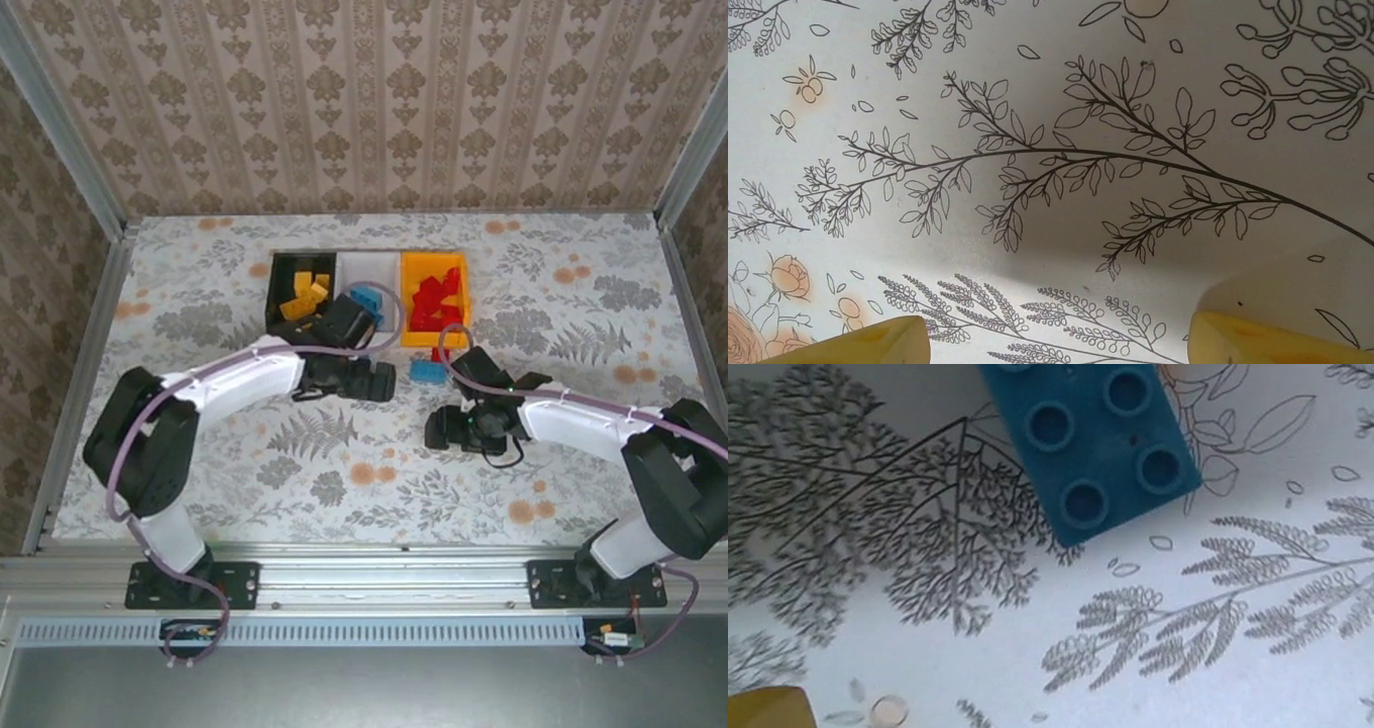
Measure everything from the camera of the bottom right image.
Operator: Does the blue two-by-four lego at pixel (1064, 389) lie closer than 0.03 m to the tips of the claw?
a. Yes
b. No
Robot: b. No
